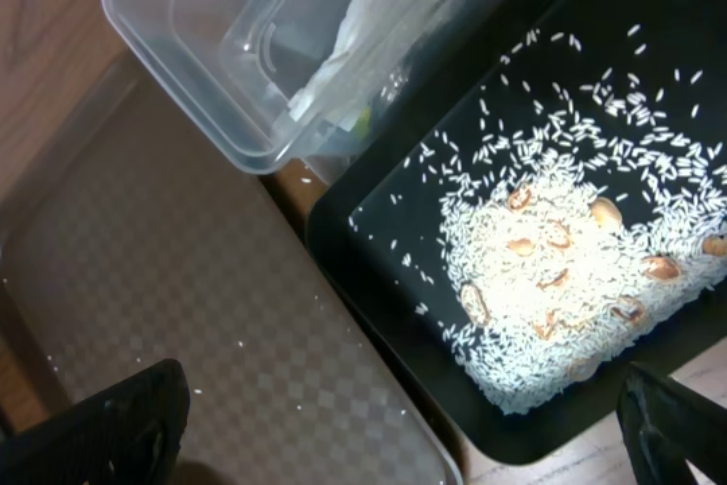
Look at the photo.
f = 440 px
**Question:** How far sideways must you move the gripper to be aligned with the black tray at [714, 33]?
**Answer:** Right 15.8 cm.

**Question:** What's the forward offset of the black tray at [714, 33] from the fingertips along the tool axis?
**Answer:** ~16.9 cm.

